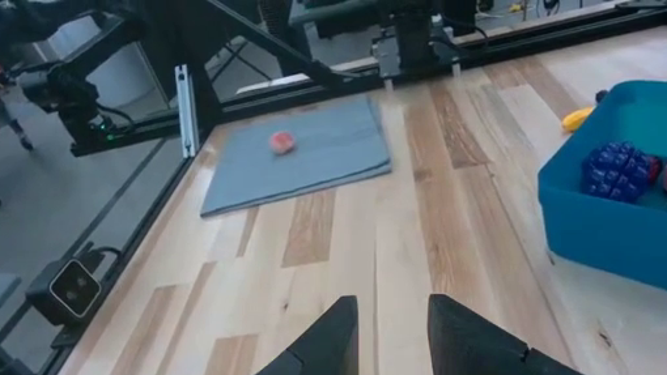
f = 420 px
- From the wrist camera view, is the teal-blue rounded plastic container at x=637, y=241 on the gripper's left side?
1. No 2. Yes
- 1
- Do you know how far the fingertips are from the grey sheet at x=342, y=154?
1. 9.6cm 2. 4.5cm 3. 20.6cm 4. 44.2cm
- 4
- How far does the arm still need to advance before the fingertips are even with the teal-blue rounded plastic container at x=637, y=241?
1. 9.0cm 2. 15.6cm
- 2
